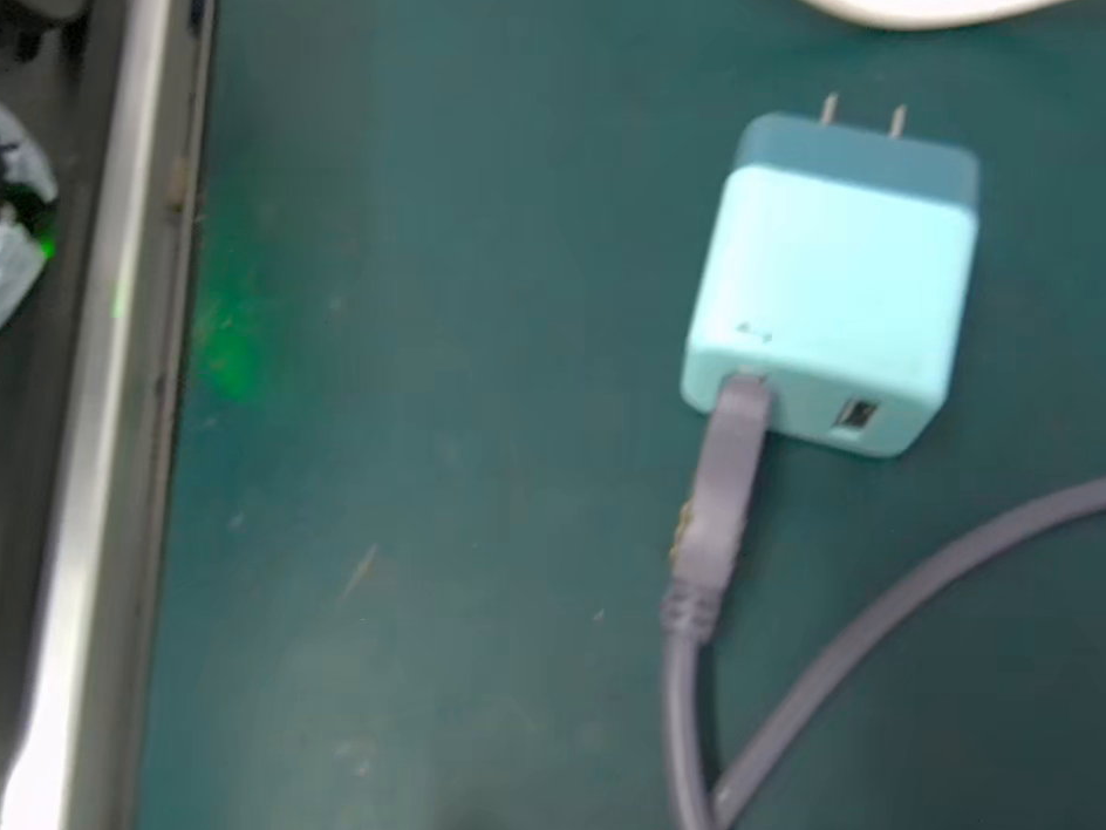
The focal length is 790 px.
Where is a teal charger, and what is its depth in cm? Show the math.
Location: (833, 287)
Endpoints: (707, 260), (962, 311)
Span in the image = √((962 − 707)² + (311 − 260)²) = 260 px
Actual span ≈ 3.9 cm
Distance = focal length × actual span / span in the image = 790 × 3.9 / 260 = 11.8 cm
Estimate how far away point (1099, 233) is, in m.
0.154
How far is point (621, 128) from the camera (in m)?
0.173
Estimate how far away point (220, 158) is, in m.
0.179
